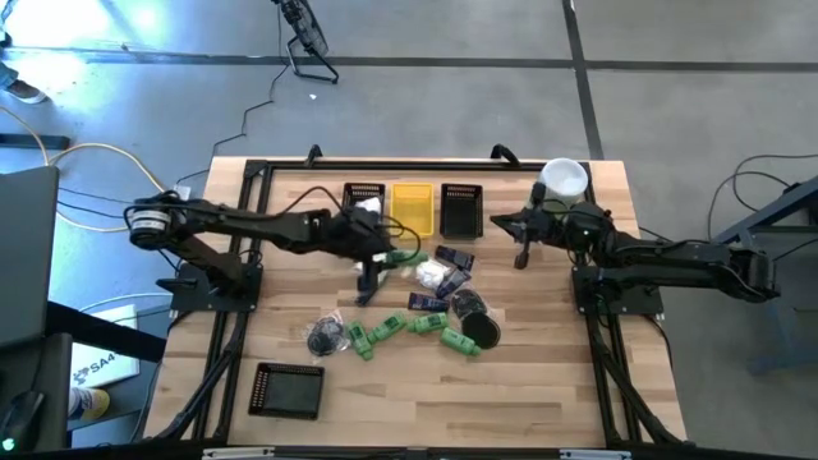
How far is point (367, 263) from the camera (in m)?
0.893
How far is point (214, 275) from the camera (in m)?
0.882
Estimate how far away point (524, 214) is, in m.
0.856
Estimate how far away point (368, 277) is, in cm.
86.2
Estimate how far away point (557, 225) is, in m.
0.845
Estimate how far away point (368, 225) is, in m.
0.800
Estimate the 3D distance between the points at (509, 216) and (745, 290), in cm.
43.6
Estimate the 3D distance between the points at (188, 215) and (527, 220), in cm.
65.0
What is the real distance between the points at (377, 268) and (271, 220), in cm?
25.1
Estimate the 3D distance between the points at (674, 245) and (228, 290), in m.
0.937
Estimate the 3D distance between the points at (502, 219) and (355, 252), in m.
0.324
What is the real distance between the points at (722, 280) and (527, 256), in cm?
34.6
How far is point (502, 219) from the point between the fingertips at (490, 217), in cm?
2.8
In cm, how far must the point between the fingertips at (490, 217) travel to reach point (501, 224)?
3.0
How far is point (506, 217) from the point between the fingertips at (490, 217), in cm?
3.6
